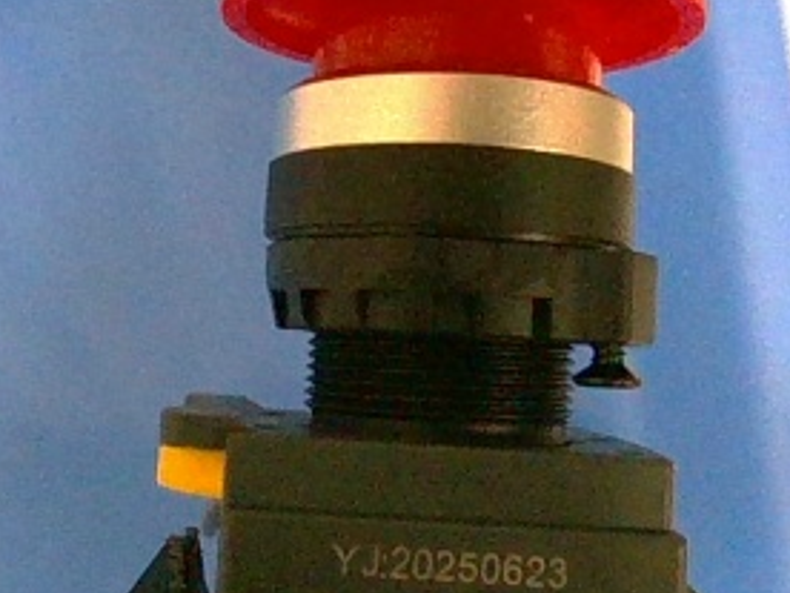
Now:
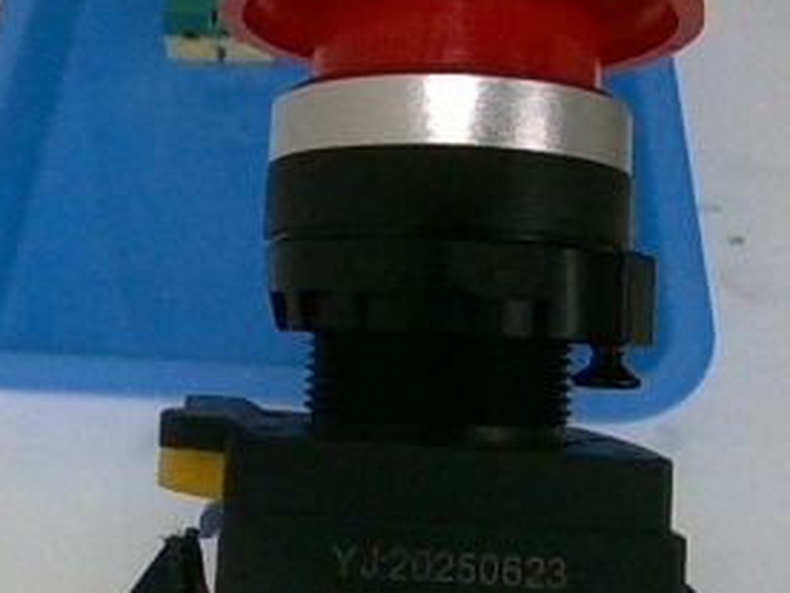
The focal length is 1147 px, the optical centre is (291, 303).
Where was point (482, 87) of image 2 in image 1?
moved
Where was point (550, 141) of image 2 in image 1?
moved
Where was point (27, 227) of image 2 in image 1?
out of view
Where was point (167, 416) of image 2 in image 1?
on the gripper
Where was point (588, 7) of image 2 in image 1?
on the gripper
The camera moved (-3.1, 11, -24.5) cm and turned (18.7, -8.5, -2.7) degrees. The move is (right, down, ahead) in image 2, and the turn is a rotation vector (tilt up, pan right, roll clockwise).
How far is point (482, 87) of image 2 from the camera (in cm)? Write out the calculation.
Match in image 1: it moved, so can't triangulate
Depth ≈ 7.7 cm
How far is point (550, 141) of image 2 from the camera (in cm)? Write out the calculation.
Match in image 1: it moved, so can't triangulate
Depth ≈ 7.8 cm
